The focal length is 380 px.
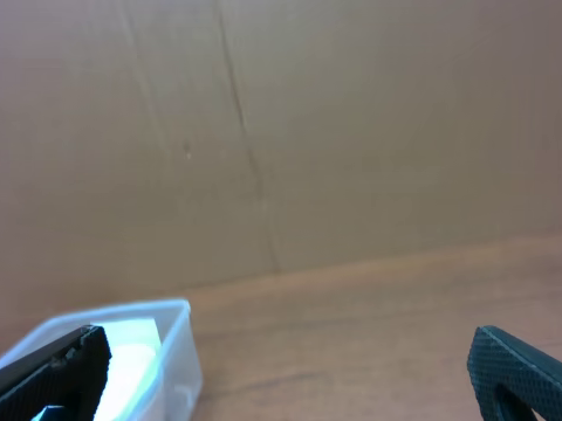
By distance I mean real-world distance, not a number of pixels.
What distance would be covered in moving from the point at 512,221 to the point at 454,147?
0.508ft

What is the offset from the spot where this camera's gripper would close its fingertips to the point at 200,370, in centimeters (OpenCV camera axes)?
(-9.1, 14.5, 33.2)

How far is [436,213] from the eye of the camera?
0.604m

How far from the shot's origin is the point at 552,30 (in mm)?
511

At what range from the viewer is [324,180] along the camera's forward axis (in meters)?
0.606

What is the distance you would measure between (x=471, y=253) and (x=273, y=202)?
319 mm

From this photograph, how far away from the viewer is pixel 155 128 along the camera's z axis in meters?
0.607

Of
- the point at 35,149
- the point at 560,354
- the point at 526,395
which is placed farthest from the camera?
the point at 35,149

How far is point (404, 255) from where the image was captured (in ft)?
2.042

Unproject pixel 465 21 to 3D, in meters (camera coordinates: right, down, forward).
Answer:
(0.256, -0.262, 0.519)

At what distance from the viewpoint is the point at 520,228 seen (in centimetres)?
59.7

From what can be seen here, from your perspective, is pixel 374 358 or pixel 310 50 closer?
pixel 374 358

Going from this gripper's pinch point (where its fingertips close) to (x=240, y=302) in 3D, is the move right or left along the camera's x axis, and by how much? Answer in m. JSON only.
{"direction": "left", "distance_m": 0.064}

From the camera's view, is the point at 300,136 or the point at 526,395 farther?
the point at 300,136

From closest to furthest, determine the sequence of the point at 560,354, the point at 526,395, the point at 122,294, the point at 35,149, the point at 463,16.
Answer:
1. the point at 526,395
2. the point at 560,354
3. the point at 463,16
4. the point at 35,149
5. the point at 122,294

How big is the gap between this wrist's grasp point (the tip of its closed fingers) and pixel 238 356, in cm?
40.4

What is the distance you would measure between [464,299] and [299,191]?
0.284 metres

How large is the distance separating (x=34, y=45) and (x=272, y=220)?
46.0cm

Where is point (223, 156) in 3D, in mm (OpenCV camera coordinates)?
(-93, -87, 610)

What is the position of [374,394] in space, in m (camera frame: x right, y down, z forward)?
(0.089, 0.177, 0.363)

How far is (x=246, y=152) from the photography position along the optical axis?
0.605m

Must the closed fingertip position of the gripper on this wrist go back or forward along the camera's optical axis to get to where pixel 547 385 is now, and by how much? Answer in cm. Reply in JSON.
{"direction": "back", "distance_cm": 2.8}

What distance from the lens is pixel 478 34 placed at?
0.522 metres

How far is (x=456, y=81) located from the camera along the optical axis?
21.36 inches

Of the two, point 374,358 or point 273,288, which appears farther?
point 273,288

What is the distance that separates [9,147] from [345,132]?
56.1cm

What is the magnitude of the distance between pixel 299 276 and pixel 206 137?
0.274m
